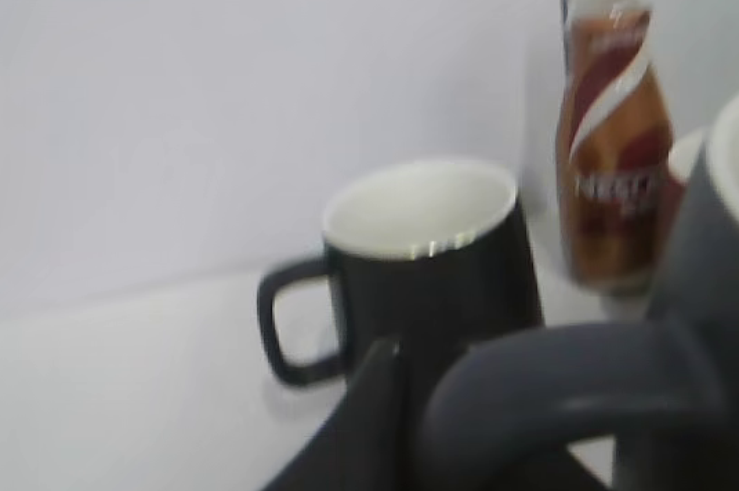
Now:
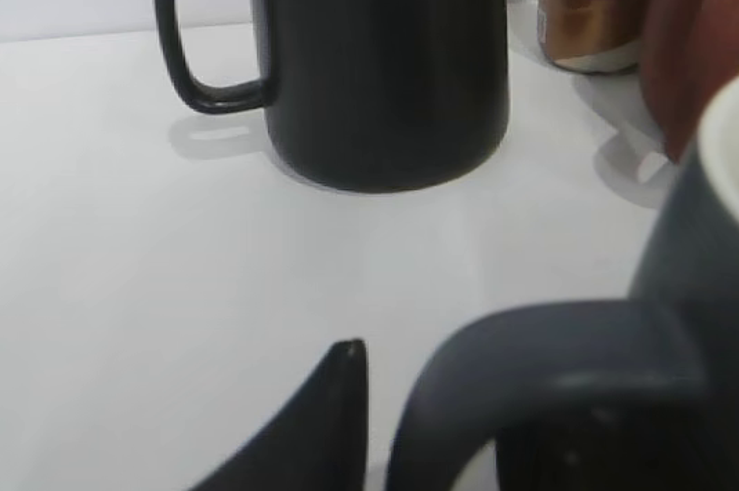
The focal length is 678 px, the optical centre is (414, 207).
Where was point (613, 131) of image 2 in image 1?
hidden
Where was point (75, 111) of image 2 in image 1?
[179, 371]
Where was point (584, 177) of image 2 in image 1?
hidden
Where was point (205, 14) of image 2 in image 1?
[273, 253]
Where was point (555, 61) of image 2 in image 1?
[582, 280]
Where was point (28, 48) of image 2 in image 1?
[128, 303]
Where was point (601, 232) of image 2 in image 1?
hidden
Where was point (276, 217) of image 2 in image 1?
hidden
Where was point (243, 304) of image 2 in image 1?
out of view
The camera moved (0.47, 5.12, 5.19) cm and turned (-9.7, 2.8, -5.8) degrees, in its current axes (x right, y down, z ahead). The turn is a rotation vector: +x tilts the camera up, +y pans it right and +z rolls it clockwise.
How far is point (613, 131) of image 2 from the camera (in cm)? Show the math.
Match in image 1: hidden, so can't triangulate
Depth ≈ 24.8 cm
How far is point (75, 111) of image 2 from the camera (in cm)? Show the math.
Match in image 1: (179, 371)
Lens distortion: small
With the camera's turn undone = (179, 371) rotated by (9.7, -2.8, 5.8) degrees = (138, 229)
Disparity in y = 229 - 111 = 118 px
Pixels from centre = 229 - 207 = 22 px
Depth = (focal length × move down - pixels from centre × move ahead) / disparity = (678 × 5.12 - 22 × 5.19) / 118 = (3471.36 - 114.18) / 118 = 3357.18 / 118 = 28.5 cm
